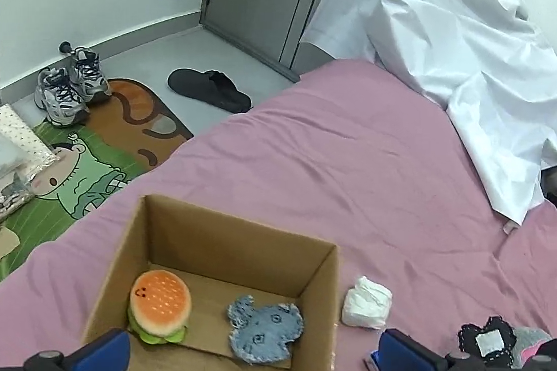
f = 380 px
For the quickest grab of the burger plush, should the gripper parked at the left or right edge of the picture be used? Format: JSON
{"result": "left"}
If the photo were flipped vertically, which side would the burger plush be on, left or right? Format: JSON
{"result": "left"}
